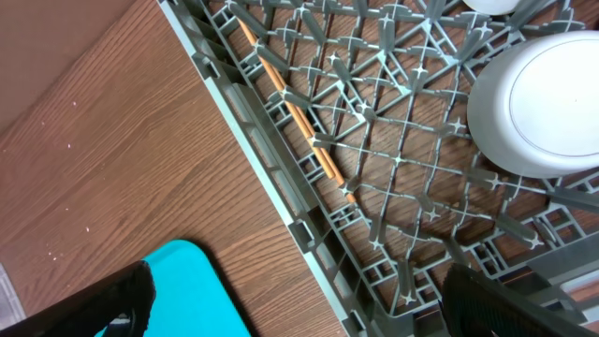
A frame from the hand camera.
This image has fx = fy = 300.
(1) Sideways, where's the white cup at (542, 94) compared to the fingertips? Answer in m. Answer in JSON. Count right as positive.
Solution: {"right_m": 0.158}
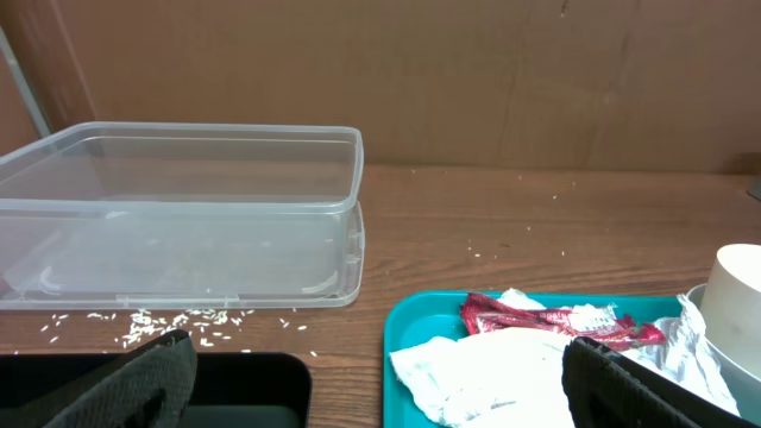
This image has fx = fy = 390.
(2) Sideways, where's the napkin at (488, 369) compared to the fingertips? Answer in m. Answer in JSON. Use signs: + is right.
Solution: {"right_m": 0.071}
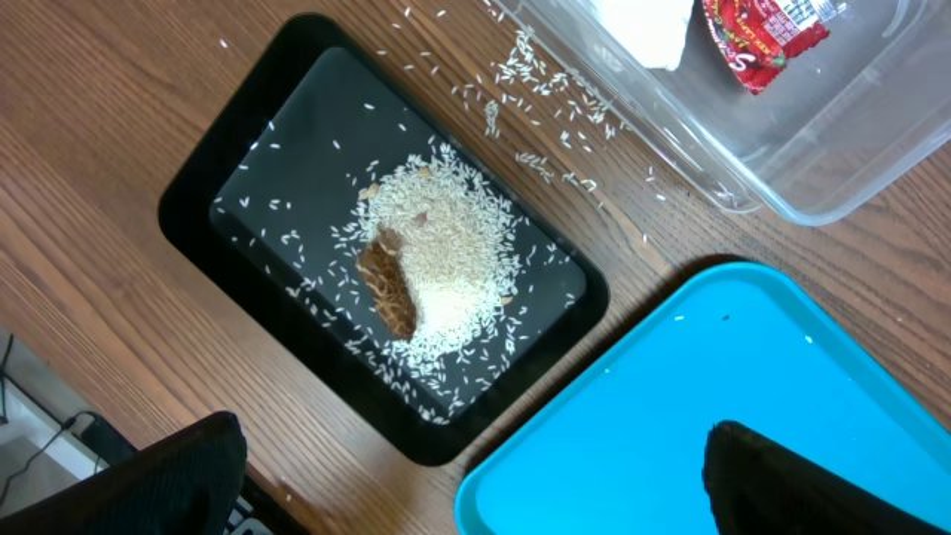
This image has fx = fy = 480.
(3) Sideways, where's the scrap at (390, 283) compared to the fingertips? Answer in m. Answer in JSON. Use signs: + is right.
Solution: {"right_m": -0.060}
